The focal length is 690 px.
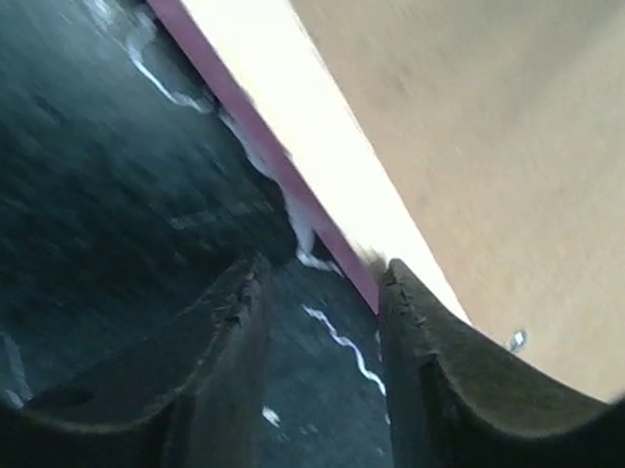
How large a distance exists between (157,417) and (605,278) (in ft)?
0.671

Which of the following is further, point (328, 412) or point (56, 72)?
point (328, 412)

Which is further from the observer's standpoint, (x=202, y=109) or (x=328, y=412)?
(x=328, y=412)

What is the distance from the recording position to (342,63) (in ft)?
0.450

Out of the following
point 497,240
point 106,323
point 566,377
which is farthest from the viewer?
point 566,377

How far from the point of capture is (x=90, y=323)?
5.47 inches

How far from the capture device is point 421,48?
0.147m

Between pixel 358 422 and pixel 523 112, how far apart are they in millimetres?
100

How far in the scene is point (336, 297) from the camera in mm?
176

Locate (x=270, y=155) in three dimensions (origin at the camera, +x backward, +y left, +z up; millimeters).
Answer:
(-142, 8, 16)

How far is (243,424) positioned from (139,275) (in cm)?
4.3

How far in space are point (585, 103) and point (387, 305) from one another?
0.103 meters

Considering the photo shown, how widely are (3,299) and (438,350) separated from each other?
8.0 cm

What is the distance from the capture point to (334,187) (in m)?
0.147

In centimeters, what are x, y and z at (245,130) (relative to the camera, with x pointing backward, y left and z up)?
(-13.9, 1.3, 2.1)

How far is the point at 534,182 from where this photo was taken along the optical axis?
19.0 centimetres

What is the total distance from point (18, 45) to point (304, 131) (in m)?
0.055

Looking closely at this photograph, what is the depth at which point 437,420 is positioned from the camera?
71 millimetres

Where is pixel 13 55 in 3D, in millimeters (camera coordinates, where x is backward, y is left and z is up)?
(-109, 47, 28)

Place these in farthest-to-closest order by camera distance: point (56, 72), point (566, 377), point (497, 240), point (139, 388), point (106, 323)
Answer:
point (566, 377) > point (497, 240) > point (106, 323) > point (56, 72) > point (139, 388)

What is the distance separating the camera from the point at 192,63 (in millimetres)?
126

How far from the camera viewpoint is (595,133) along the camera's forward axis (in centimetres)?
19.8

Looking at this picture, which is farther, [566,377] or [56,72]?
[566,377]
